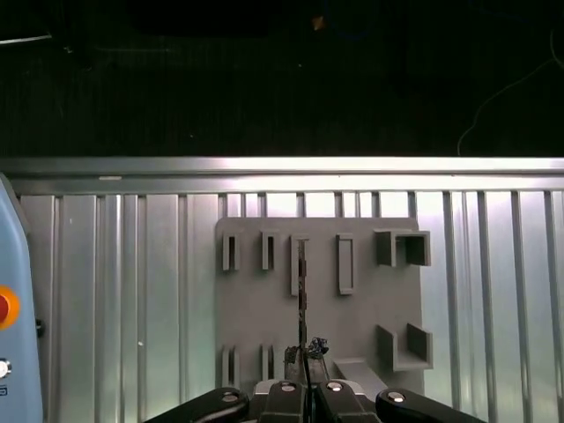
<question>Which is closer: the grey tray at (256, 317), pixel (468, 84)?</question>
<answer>Of the grey tray at (256, 317) and pixel (468, 84), the one in front from the camera's view is the grey tray at (256, 317).</answer>
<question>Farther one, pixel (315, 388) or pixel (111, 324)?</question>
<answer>Given pixel (315, 388) and pixel (111, 324), the farther one from the lens is pixel (111, 324).</answer>
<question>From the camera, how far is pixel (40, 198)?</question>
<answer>Measured from the camera, pixel (40, 198) is 0.334 m away.</answer>
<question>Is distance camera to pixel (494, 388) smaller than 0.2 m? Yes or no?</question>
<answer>no</answer>
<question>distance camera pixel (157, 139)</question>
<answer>The distance between the camera and pixel (157, 139) comes out to 1.143 m.</answer>
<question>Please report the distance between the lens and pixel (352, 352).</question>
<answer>The camera is separated from pixel (352, 352) by 0.347 m.</answer>
